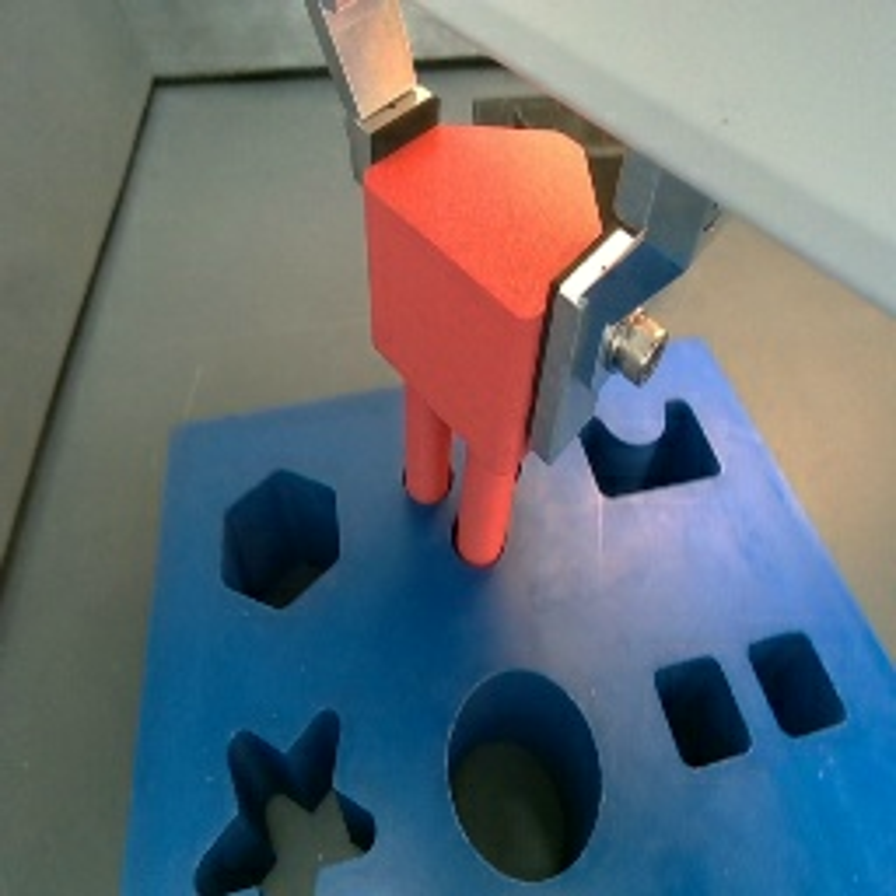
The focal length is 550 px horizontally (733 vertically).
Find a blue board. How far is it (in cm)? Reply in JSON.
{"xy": [705, 698], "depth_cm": 17.8}
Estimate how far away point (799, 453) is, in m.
0.279
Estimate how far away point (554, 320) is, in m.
0.109
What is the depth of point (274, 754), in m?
0.163
